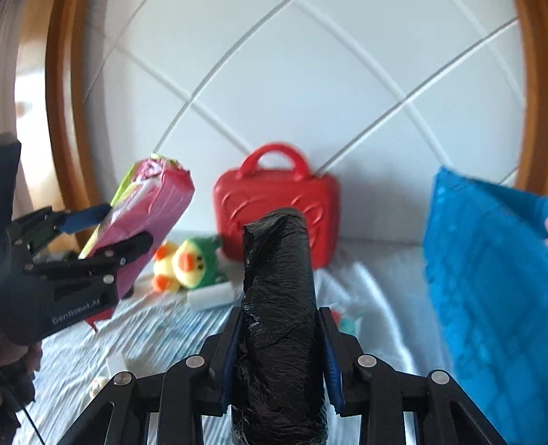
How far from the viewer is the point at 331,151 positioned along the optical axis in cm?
65.6

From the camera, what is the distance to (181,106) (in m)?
0.656

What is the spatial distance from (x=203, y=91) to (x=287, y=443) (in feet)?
2.494

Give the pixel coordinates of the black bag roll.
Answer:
(280, 336)

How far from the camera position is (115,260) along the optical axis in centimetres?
14.2

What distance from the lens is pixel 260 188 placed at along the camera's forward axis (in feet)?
1.775

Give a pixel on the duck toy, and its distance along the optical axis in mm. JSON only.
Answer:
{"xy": [185, 268], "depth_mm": 524}

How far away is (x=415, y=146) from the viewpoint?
1.974 feet

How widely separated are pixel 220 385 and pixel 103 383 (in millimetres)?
419

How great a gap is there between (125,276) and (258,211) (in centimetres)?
41.5

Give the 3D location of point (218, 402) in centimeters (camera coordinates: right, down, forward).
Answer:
(-1.7, 5.2, 5.7)

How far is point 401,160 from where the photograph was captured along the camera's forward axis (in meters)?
0.628

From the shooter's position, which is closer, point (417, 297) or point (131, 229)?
point (131, 229)

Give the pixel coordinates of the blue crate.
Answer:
(500,296)

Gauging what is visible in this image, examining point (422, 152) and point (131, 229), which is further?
point (422, 152)

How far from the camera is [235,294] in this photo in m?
0.547

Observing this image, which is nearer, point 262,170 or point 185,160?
point 262,170

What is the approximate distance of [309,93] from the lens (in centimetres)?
59.6

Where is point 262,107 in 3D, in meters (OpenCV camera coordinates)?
(-0.032, -0.316, 0.632)

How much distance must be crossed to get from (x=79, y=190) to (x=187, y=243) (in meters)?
0.566
